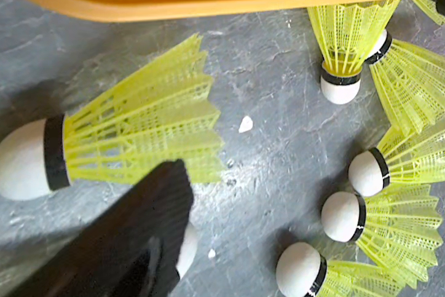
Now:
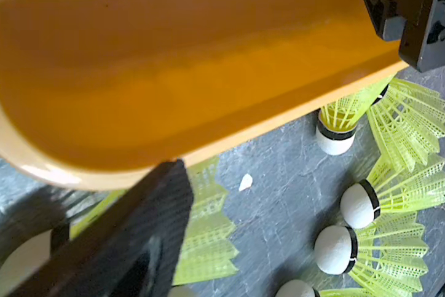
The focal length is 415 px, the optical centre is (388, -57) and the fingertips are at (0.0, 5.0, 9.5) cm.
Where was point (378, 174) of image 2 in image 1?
[387, 143]
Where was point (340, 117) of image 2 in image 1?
[342, 59]
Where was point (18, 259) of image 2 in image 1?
[13, 140]
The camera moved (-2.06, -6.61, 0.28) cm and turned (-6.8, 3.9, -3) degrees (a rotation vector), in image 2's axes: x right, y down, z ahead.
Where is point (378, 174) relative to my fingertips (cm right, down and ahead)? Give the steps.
Match in image 1: (387, 143)
Lens distortion: small
With the camera's turn undone = (387, 143) rotated by (6.8, -3.9, 3) degrees = (351, 85)
Parallax in y = 85 - 174 = -89 px
Pixels from centre = 85 - (-57) = 142 px
Depth = (focal length * move down - pixels from centre * move ahead) / parallax = (415 * (-6.61) - 142 * 0.28) / (-89) = (-2743.15 - 39.76) / (-89) = -2782.91 / (-89) = 31.3 cm
Right of the camera ~ -0.7 cm
Down from the camera ~ 16.4 cm
From the fingertips = (right, down, depth) - fingertips = (-0.7, 16.4, 31.3) - (0.0, 5.0, 9.5) = (-0.7, 11.4, 21.8) cm
Would closing now pinch that exact spot? no
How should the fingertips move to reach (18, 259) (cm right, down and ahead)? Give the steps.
Match in image 1: (13, 140)
Lens distortion: small
With the camera's turn undone = (13, 140) rotated by (6.8, -3.9, 3) degrees = (-31, 73)
Parallax in y = 73 - 259 = -186 px
Pixels from centre = 73 - (-57) = 130 px
Depth = (focal length * move down - pixels from centre * move ahead) / parallax = (415 * (-6.61) - 130 * 0.28) / (-186) = (-2743.15 - 36.4) / (-186) = -2779.55 / (-186) = 14.9 cm
Right of the camera ~ -13.3 cm
Down from the camera ~ 10.7 cm
From the fingertips = (right, down, depth) - fingertips = (-13.3, 10.7, 14.9) - (0.0, 5.0, 9.5) = (-13.3, 5.7, 5.4) cm
Would closing now pinch that exact spot? no
